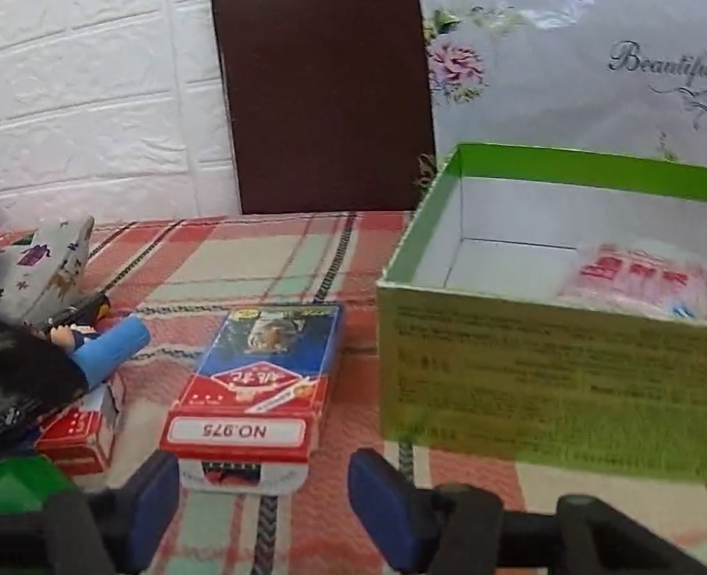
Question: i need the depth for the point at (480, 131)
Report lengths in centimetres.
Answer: That's 44.3 cm.

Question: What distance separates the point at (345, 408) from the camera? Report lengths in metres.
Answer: Estimated at 0.232 m.

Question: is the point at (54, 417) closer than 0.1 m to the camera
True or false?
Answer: False

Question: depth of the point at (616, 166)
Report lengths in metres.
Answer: Estimated at 0.329 m.

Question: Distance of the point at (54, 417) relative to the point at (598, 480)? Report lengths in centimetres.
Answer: I get 21.4 cm.

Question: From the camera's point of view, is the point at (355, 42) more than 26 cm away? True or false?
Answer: True

